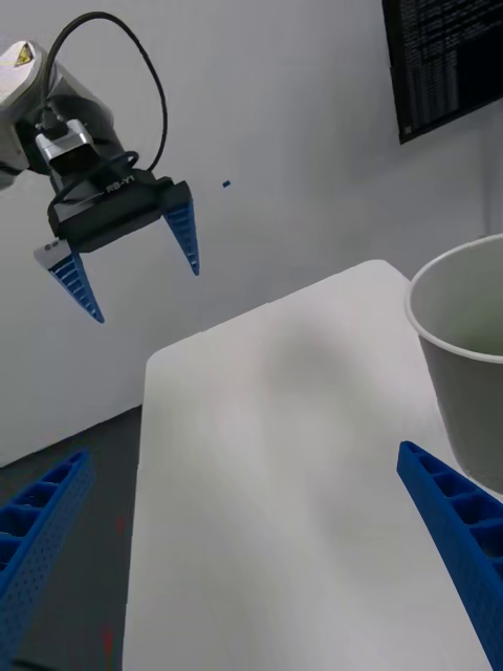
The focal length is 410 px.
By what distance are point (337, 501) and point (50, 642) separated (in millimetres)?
1299

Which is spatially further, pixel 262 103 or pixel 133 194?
pixel 262 103

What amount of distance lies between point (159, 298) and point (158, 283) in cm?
6.8

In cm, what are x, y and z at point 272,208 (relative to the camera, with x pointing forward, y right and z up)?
(168.8, 10.3, 53.6)

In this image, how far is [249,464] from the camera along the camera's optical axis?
2.041ft

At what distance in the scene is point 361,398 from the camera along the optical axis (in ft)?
2.111

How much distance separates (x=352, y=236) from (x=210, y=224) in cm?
63.7

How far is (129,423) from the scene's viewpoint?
2.012m

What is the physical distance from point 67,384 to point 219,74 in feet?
4.710

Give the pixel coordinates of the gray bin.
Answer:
[466,346]

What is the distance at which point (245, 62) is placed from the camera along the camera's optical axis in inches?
55.53

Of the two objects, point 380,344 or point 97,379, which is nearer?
point 380,344

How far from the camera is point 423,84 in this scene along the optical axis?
1.250 m

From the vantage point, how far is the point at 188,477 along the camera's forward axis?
25.37 inches

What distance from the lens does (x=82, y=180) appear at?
38.6cm

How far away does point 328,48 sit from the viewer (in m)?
1.440

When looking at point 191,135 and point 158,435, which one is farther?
point 191,135

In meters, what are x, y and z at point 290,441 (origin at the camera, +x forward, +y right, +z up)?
(0.628, 0.065, -0.157)
